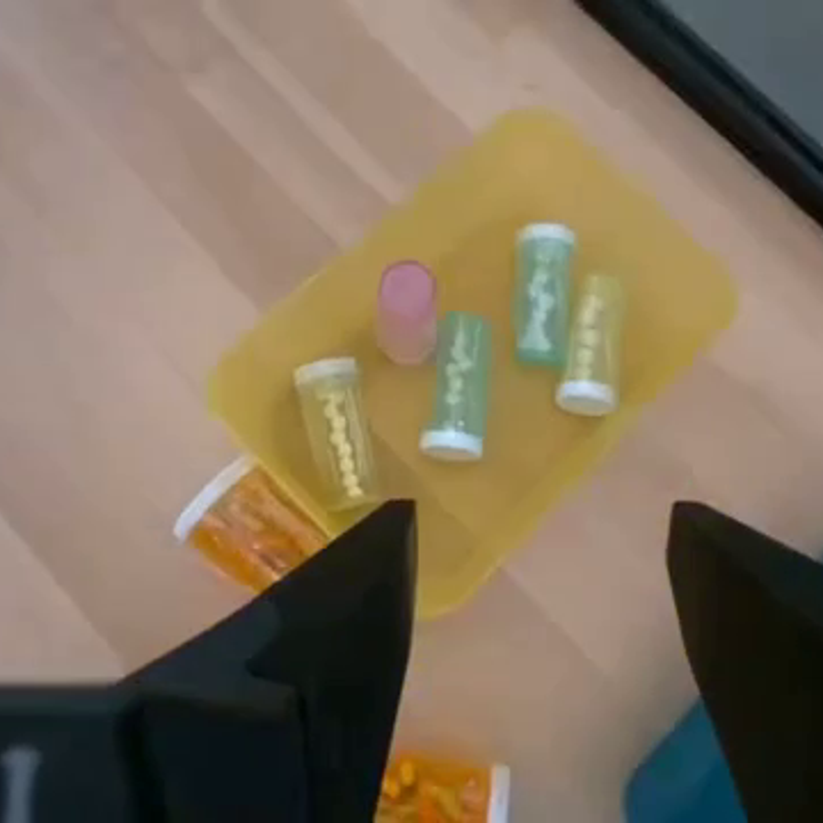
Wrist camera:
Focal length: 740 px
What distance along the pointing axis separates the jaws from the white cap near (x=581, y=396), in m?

0.212 meters

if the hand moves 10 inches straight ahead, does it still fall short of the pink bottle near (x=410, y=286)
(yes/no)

No

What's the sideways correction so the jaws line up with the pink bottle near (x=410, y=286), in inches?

1.4 inches left

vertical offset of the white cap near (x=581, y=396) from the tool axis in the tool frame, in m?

0.052 meters down

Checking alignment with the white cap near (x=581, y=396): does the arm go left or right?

Right

